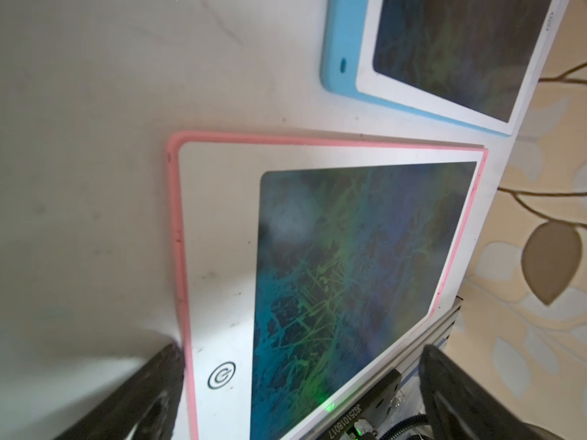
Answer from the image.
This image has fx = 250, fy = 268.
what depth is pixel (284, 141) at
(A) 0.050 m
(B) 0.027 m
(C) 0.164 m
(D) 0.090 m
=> (D)
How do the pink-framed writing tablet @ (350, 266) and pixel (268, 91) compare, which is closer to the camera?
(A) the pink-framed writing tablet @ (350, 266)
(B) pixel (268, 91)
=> (B)
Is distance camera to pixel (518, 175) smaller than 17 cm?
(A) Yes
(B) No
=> (B)
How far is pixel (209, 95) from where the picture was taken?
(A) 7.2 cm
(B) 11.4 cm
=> (A)
